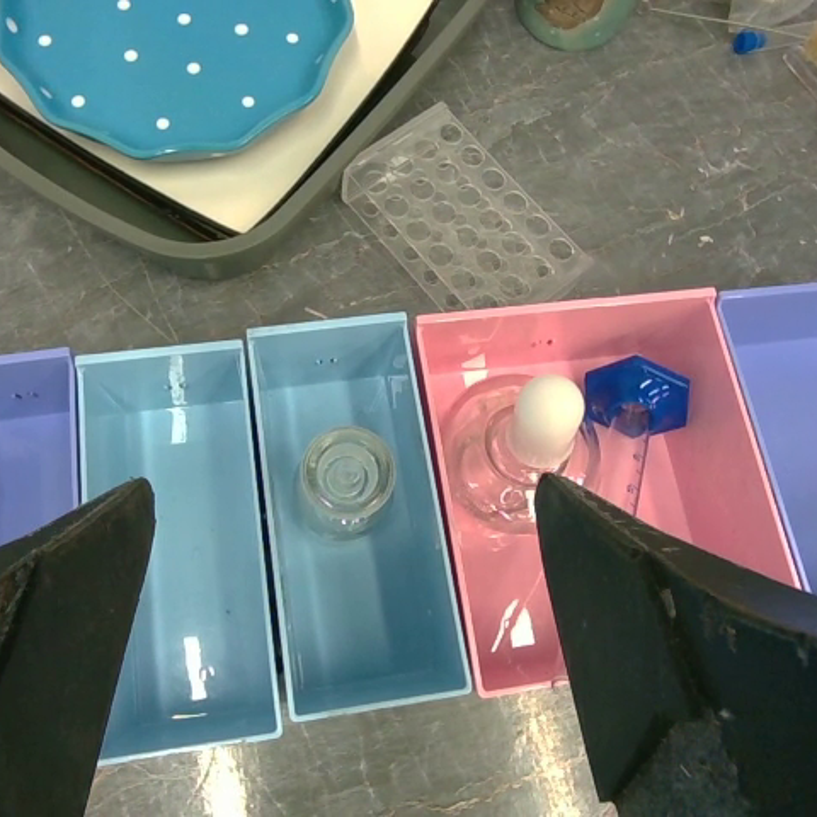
In the picture, is moving to the white stopper from the centre a move away from or towards the left edge?
Answer:
away from
To tow the small blue cap at (632,382) closer to the centre of the photo, which side of it should the rope be tied to, right or left?
Answer:
left
